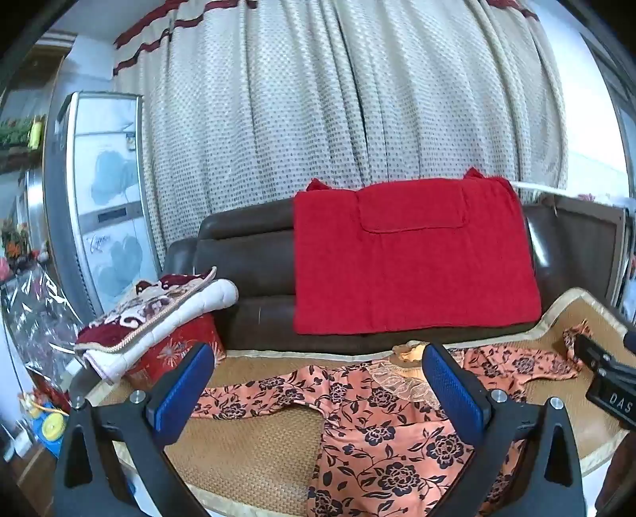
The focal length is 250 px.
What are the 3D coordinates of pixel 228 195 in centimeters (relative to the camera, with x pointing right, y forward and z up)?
(-44.6, 114.3, 38.9)

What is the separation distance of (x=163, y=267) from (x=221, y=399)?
920mm

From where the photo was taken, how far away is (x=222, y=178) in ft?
3.644

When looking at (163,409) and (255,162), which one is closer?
(163,409)

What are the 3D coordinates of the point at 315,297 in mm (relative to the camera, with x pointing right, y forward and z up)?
(-4, 798, -82)

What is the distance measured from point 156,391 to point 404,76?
1.358 meters

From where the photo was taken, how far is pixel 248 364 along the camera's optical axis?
0.725 metres

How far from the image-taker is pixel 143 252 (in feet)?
3.721

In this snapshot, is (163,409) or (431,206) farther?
(431,206)

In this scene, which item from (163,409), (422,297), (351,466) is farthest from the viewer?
(422,297)

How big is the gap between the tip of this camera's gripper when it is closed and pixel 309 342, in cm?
67.4

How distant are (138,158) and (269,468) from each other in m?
1.575

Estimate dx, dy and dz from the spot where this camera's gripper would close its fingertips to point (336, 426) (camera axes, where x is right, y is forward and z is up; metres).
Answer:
(0.045, 0.321, -0.299)

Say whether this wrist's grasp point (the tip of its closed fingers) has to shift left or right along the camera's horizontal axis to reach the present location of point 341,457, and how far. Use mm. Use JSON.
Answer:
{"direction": "right", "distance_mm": 50}

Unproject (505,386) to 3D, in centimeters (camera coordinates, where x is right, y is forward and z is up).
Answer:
(46.6, 41.3, -28.1)

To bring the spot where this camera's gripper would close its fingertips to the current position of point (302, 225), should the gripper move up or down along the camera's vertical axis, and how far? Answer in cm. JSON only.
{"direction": "up", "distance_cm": 20.8}

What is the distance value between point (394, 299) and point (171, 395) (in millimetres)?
734

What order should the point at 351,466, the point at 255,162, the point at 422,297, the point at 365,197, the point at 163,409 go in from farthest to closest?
1. the point at 255,162
2. the point at 365,197
3. the point at 422,297
4. the point at 351,466
5. the point at 163,409

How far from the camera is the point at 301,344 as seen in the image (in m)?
0.782

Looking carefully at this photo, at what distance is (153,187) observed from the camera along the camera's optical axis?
114.9 centimetres

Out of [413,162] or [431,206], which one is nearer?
[431,206]

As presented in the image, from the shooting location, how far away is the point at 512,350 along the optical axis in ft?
1.732

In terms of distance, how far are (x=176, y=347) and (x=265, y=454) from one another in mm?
386

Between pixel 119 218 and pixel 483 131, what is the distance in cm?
193.4

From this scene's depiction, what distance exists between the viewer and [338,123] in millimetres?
959

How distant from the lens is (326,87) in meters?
0.896

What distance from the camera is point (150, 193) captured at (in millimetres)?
1136
